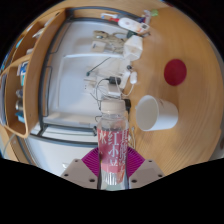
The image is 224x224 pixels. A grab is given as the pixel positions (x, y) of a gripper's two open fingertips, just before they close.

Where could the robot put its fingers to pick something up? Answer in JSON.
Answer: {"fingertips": [[154, 133], [159, 95]]}

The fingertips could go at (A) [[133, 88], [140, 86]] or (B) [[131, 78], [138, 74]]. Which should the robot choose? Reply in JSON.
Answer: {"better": "B", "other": "misses"}

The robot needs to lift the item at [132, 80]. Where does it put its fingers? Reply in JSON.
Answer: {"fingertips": [[135, 70], [135, 85]]}

